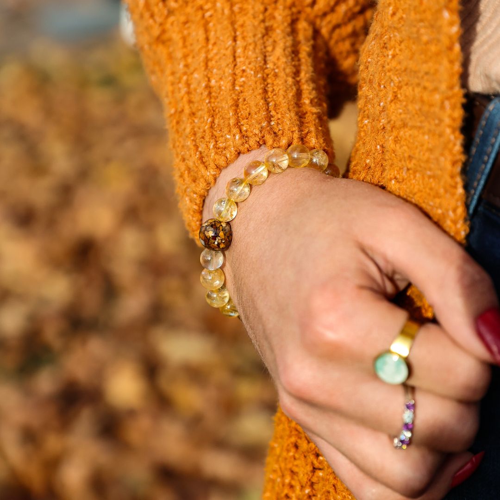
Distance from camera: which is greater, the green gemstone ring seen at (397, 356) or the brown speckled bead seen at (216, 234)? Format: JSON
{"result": "brown speckled bead"}
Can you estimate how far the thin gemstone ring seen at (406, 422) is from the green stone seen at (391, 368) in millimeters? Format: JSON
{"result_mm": 18}
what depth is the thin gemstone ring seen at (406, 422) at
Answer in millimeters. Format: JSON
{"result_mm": 247}
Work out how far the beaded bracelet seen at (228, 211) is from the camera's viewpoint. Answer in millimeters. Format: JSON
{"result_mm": 305}
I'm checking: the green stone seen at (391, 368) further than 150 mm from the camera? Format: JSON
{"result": true}
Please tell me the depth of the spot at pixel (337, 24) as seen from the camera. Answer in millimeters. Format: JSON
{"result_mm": 357}
